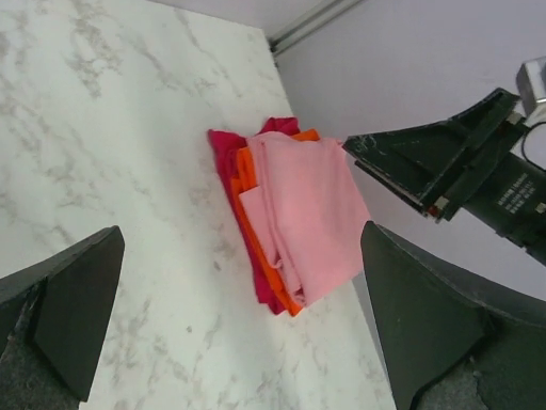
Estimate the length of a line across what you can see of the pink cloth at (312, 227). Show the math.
Real span ~ 21.0 cm
Edge pixels: (277, 133), (335, 288)
Apparent span = sqrt((335 - 277)**2 + (288 - 133)**2) = 165 px
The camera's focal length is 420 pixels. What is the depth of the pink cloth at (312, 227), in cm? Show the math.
Depth = focal length * real span / apparent span = 420 * 21.0 / 165 = 53.5 cm
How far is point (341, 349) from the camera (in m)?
0.60
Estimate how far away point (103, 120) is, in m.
0.43
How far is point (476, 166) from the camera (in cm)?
30.4
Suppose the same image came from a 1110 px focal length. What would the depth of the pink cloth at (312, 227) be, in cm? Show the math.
Depth = focal length * real span / apparent span = 1110 * 21.0 / 165 = 141.3 cm
